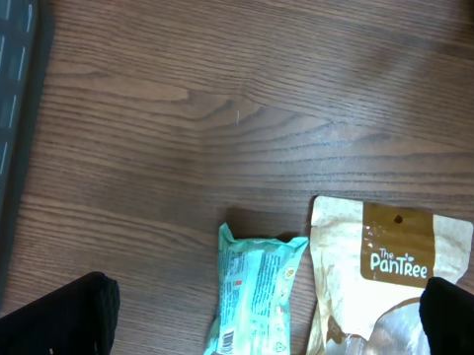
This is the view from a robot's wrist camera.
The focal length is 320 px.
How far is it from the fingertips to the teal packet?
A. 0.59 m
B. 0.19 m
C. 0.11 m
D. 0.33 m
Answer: B. 0.19 m
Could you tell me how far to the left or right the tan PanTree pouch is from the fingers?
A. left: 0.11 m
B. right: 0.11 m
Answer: B. right: 0.11 m
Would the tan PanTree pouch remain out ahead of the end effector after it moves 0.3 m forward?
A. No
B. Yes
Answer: A. No
